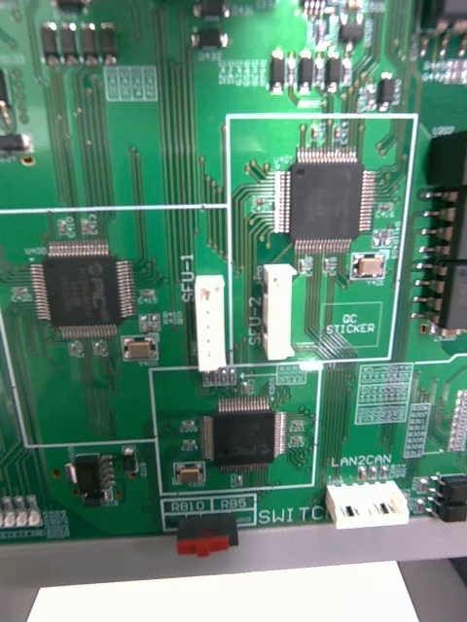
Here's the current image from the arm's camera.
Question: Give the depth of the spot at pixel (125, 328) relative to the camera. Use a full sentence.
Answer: The depth of the spot at pixel (125, 328) is 0.056 m.

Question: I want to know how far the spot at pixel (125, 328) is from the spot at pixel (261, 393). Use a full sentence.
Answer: A string stretched from the spot at pixel (125, 328) to the spot at pixel (261, 393) would measure 0.023 m.

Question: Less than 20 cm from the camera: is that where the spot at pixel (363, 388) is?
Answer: yes

